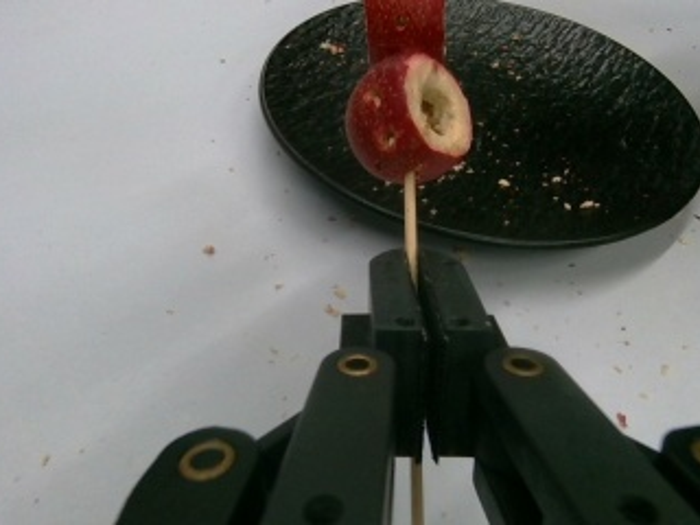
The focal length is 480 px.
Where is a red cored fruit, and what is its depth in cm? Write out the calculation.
Position in the image: (405, 119)
Edge pixels: (364, 165), (452, 76)
Apparent size = sqrt((452 - 364)**2 + (165 - 76)**2) = 125 px
Real size ~ 2.4 cm
Distance = focal length * real size / apparent size = 480 * 2.4 / 125 = 9.2 cm
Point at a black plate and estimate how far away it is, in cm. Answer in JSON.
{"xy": [580, 173], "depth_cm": 20.9}
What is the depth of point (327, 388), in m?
0.066
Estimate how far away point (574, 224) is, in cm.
17.7
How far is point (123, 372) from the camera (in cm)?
14.8
